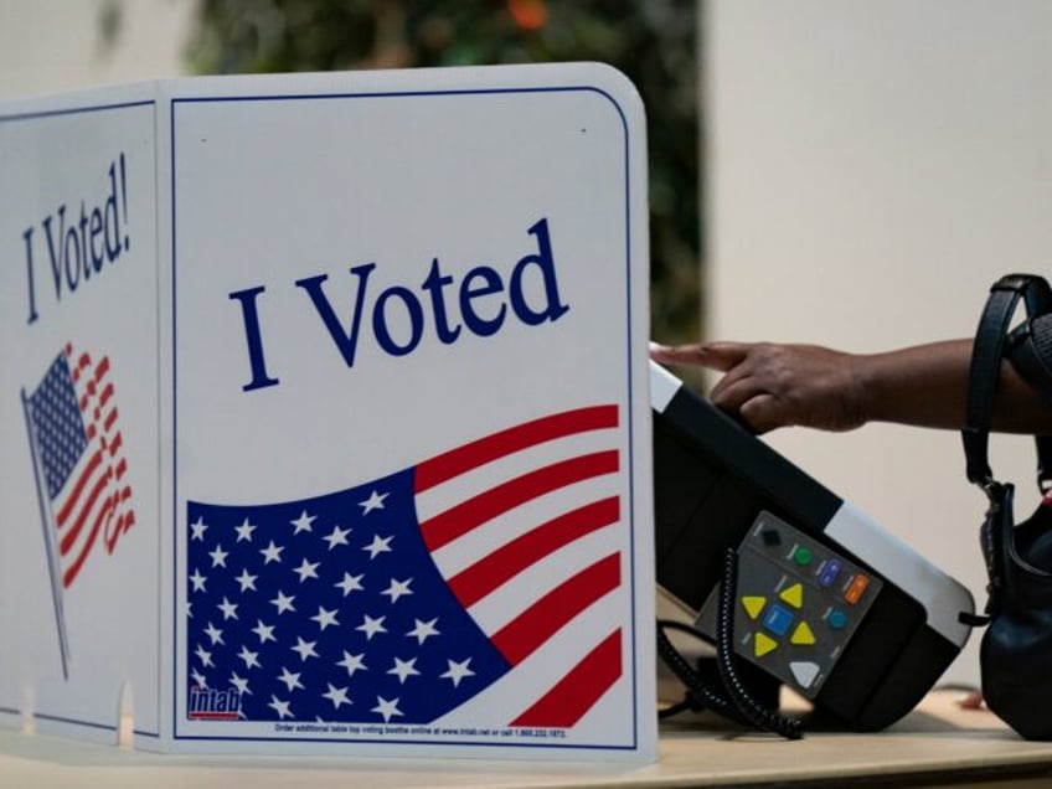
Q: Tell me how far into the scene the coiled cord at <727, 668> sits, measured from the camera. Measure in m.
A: 2.13 m.
